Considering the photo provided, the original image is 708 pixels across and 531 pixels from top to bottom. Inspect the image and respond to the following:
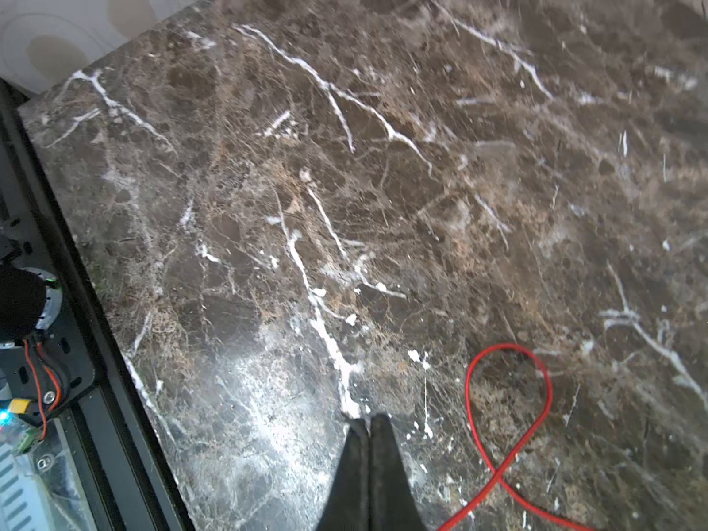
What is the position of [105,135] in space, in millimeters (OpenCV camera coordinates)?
(-284, -141, 358)

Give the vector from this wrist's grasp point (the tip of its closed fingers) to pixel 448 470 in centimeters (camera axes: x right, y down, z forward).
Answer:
(7.1, 10.4, 14.1)

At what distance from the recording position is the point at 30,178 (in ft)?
1.15

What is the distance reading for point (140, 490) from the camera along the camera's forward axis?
0.26 meters

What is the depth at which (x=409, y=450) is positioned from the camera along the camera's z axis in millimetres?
243

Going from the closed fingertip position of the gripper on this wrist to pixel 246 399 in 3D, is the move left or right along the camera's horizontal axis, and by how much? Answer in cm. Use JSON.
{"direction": "left", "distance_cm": 9.8}

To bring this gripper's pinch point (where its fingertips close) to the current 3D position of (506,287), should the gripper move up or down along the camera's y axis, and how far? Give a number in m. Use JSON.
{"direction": "up", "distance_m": 0.030}

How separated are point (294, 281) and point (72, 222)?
25.1cm

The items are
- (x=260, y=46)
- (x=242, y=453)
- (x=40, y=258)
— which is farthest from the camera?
(x=260, y=46)

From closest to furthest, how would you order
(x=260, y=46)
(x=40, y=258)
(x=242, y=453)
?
(x=242, y=453) < (x=40, y=258) < (x=260, y=46)

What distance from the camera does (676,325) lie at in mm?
242

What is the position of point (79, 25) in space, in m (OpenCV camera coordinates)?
(-0.358, -0.294, 0.408)

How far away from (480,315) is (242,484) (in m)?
0.24

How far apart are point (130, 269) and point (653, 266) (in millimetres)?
498

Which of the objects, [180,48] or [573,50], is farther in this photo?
[180,48]

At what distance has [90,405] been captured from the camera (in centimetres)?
28.0

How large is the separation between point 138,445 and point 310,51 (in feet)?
1.37

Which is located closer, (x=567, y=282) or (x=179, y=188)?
(x=567, y=282)

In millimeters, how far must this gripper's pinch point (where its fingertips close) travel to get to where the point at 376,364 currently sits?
171

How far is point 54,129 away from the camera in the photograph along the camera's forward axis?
0.37 m

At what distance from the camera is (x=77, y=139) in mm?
361

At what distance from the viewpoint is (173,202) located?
0.33m

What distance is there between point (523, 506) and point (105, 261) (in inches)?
16.94

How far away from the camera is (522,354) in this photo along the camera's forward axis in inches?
9.85

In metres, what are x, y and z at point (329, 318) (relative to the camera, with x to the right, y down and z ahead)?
(-0.022, 0.046, 0.276)

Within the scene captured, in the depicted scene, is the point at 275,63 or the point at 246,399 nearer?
the point at 246,399

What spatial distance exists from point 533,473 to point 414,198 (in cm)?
24.1
